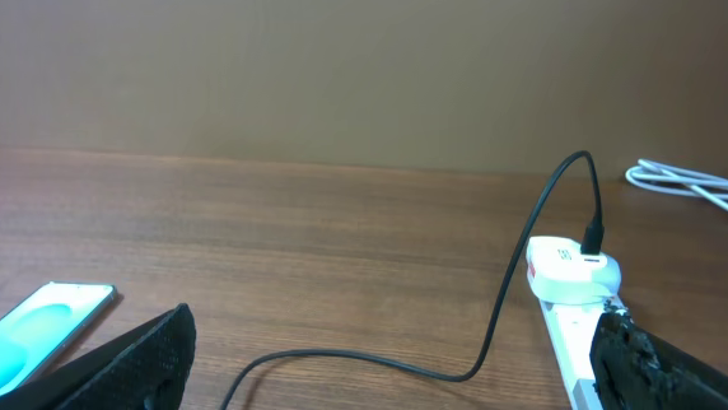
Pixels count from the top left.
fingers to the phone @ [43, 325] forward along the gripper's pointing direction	17 cm
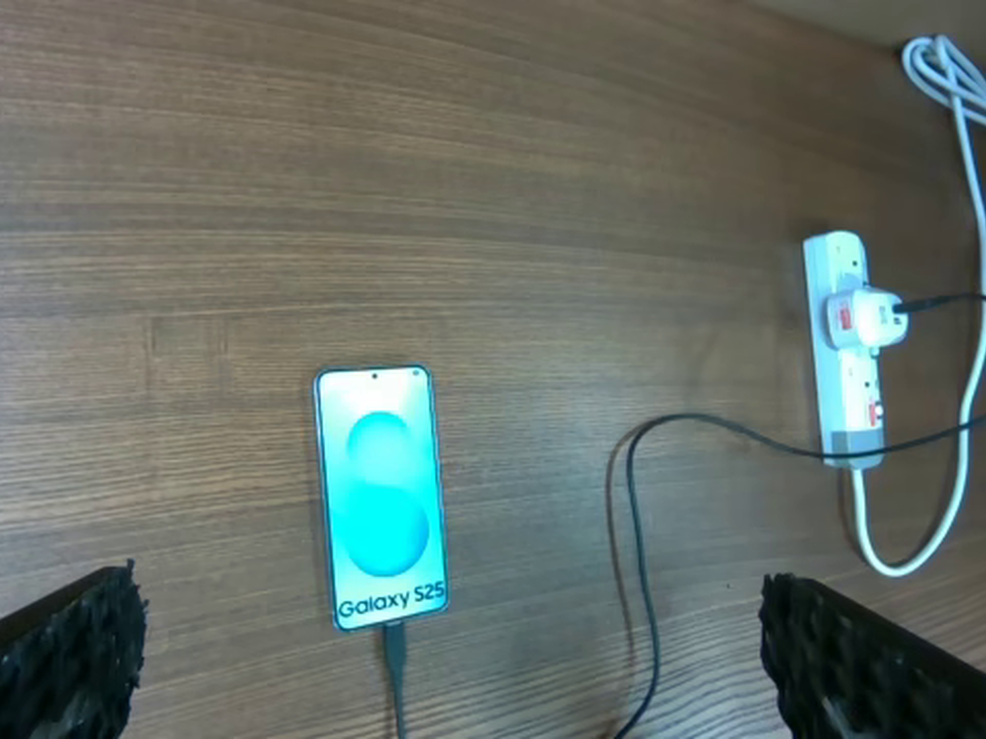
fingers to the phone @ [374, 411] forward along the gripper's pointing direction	27 cm
